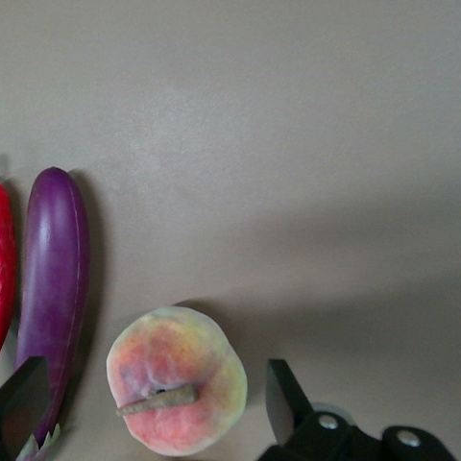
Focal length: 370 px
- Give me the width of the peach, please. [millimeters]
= 69
